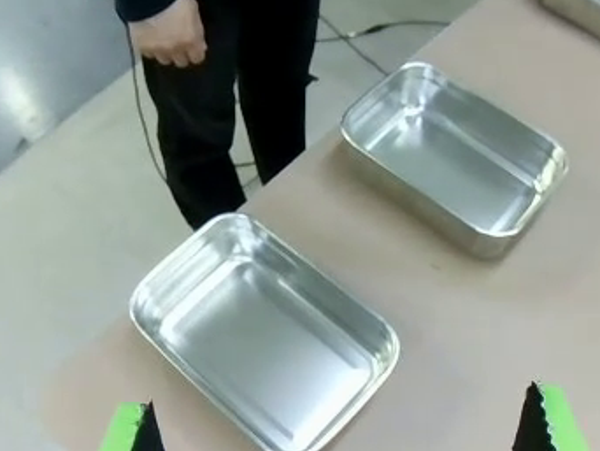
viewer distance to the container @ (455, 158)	23.3 in
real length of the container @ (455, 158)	7.4 in
